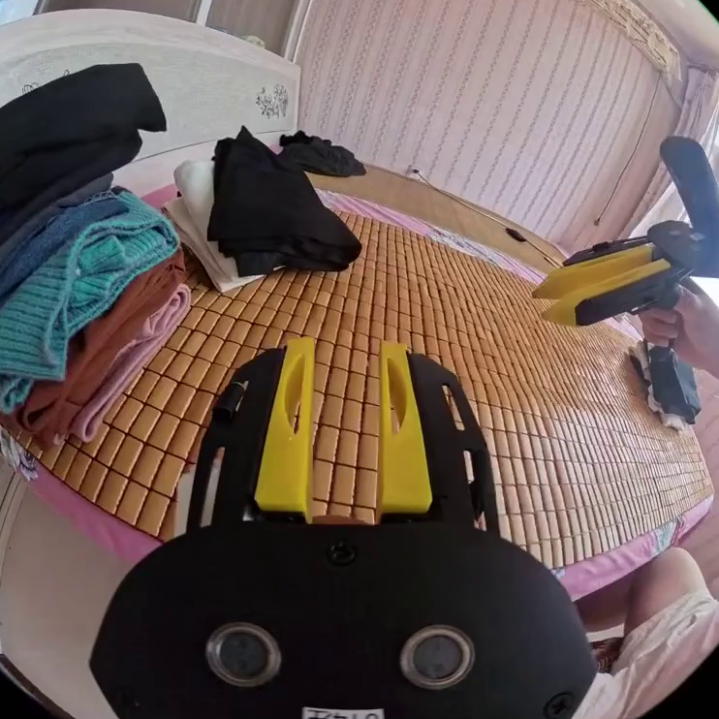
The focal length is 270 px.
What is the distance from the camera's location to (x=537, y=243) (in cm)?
144.0

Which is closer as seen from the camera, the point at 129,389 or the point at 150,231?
the point at 150,231

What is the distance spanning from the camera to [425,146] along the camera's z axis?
1438 millimetres

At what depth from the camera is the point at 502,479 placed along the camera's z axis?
31.5 cm

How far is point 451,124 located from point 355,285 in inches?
67.43

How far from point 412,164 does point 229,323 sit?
5.946ft

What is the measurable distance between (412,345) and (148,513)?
417 millimetres

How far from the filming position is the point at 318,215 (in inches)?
16.97

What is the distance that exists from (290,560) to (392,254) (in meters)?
0.670

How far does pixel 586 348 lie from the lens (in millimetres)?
670

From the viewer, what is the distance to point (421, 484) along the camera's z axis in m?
0.068

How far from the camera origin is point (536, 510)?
11.54 inches

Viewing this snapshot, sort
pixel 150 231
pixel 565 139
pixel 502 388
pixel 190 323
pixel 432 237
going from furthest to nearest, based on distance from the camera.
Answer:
pixel 565 139 > pixel 432 237 > pixel 502 388 > pixel 190 323 > pixel 150 231

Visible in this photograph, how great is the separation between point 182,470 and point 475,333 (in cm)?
52.2

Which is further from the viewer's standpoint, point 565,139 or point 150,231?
point 565,139

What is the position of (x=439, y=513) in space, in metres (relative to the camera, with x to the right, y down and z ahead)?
(0.020, 0.039, 0.062)

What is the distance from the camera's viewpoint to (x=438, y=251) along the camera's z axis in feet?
2.489

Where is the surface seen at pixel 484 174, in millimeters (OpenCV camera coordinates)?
(887, -1265, 1511)

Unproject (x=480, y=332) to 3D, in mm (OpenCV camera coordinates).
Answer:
(245, -51, 523)

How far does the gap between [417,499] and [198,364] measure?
322 mm

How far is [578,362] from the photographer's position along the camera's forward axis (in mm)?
596

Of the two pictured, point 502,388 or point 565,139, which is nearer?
point 502,388

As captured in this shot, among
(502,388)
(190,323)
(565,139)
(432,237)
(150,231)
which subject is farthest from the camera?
(565,139)
